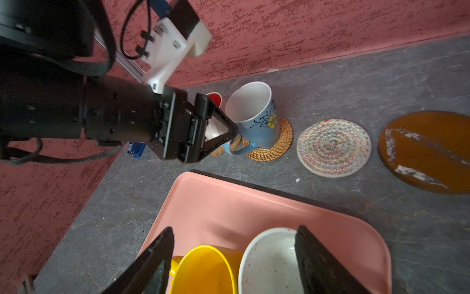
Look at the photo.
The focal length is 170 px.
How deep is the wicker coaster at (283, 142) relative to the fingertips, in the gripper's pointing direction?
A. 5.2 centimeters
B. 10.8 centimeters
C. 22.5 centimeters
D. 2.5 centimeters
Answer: C
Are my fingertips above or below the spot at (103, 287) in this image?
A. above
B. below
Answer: A
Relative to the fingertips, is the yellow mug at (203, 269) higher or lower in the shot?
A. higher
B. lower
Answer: B
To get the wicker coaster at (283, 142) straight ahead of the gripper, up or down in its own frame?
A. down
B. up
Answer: A
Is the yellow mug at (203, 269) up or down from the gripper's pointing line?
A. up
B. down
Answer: B
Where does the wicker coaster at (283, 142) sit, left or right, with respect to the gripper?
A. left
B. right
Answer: B
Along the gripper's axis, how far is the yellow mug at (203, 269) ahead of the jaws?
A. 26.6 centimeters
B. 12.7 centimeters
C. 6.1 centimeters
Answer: C
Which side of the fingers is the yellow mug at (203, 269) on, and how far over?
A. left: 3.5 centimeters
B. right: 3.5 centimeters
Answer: A
